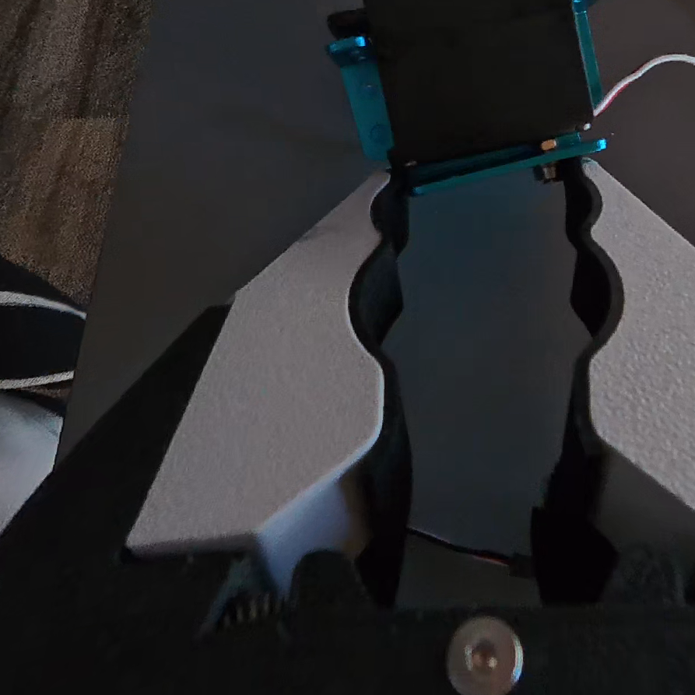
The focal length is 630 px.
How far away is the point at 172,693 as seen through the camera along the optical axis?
59mm

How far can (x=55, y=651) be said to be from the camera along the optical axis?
0.225 feet

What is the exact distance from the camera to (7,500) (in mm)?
204

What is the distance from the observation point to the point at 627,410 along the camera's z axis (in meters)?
0.073
